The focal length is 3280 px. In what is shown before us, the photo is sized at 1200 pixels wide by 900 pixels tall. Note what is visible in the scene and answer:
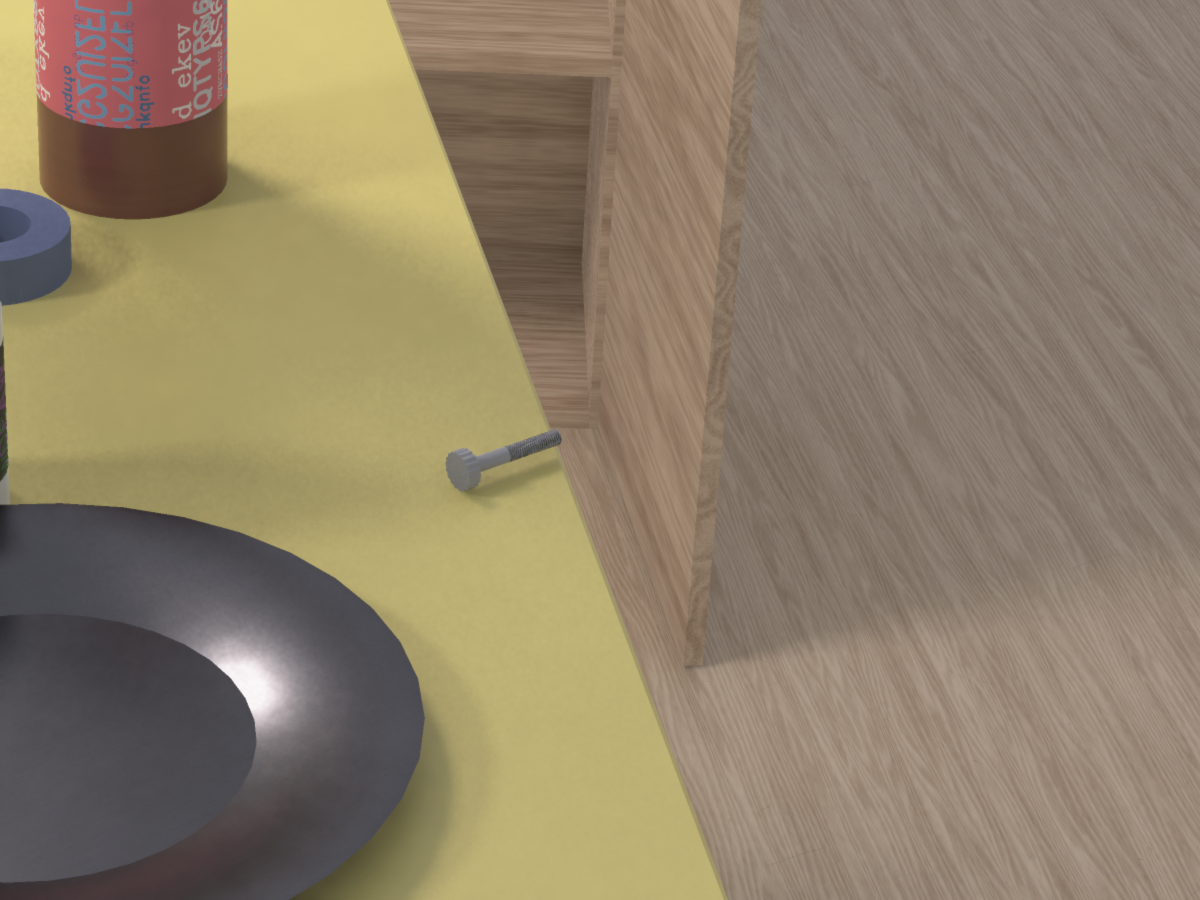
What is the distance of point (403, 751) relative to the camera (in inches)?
38.82

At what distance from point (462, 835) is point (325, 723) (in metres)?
0.059

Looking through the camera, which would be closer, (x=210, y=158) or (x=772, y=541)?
(x=210, y=158)

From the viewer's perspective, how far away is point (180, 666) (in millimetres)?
1035

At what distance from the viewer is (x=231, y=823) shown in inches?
37.91

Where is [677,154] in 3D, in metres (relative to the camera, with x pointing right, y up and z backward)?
(0.054, 0.206, -2.284)

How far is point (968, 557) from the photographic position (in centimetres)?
249.4

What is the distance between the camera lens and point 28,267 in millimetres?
1235

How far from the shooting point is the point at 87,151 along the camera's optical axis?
50.88 inches

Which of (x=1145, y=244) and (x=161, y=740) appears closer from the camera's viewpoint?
(x=161, y=740)

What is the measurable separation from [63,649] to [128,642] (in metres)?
0.021

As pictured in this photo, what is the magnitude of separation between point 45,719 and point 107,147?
1.142ft

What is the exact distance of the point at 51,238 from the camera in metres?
1.246

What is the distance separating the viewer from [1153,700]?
7.689ft

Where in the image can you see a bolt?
(472, 465)

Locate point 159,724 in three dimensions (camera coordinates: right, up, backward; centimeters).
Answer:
(-13.5, -8.4, -100.8)

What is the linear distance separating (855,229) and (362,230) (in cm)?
168.6

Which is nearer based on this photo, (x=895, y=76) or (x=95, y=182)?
(x=95, y=182)
